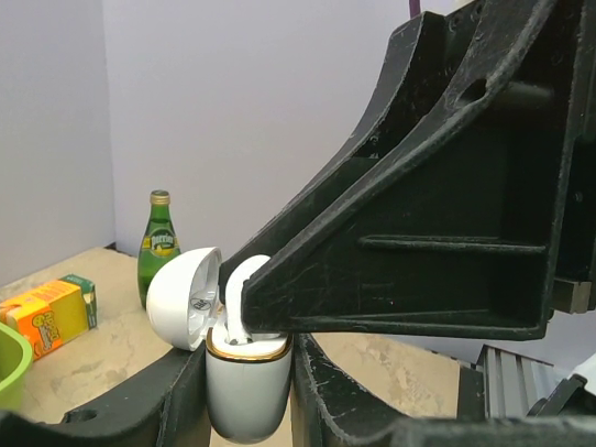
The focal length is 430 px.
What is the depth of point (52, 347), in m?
0.552
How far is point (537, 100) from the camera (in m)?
0.102
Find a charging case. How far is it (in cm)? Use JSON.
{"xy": [249, 366], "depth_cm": 10.2}
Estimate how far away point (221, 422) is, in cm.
10.8
